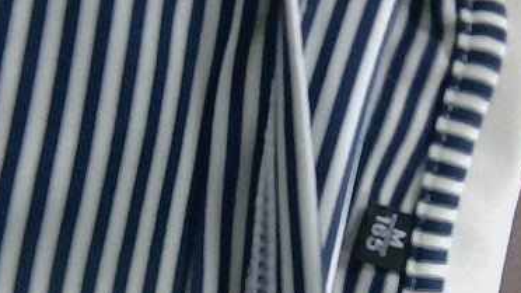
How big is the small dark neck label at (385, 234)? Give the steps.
Actual span ≈ 1.3 cm
Opposite edges: (377, 265), (392, 209)
Span in pixels = √((392 - 377)² + (265 - 209)²) = 58 px
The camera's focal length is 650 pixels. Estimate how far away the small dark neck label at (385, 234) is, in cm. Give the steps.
Depth = focal length × actual span / span in pixels = 650 × 1.3 / 58 = 14.6 cm
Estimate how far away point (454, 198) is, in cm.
15.2
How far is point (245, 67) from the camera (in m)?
0.133
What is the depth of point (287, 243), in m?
0.123
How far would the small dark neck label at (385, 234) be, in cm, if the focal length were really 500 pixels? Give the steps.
Depth = focal length × actual span / span in pixels = 500 × 1.3 / 58 = 11.2 cm
